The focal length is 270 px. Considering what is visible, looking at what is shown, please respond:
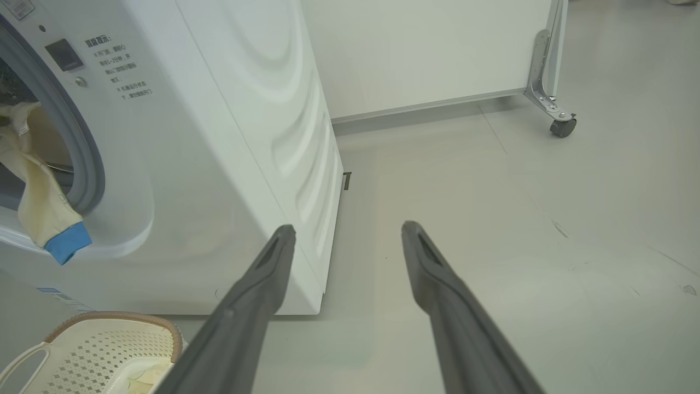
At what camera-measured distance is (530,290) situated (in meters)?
0.457

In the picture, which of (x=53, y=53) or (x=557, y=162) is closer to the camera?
(x=53, y=53)

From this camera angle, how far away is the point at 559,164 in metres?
0.654

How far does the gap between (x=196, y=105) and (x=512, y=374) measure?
258mm

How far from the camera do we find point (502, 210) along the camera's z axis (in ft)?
1.943

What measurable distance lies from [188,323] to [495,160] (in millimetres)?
811

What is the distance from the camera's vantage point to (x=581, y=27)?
4.229ft

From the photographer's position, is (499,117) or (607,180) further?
(499,117)

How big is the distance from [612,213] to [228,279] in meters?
0.719

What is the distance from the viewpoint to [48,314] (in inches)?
25.01

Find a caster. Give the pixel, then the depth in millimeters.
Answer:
(562,127), 705 millimeters

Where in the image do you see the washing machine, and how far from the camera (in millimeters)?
(219, 137), 248 millimeters

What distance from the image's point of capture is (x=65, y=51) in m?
0.203

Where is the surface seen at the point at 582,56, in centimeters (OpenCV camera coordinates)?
(92.9, -56.5, 105.4)

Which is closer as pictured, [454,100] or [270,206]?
[270,206]

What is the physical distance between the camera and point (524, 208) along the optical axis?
584 mm

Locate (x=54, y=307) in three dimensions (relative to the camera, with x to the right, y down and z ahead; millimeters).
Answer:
(-748, 278, 649)

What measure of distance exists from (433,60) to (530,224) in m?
0.511

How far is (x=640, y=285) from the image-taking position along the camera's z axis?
419 mm
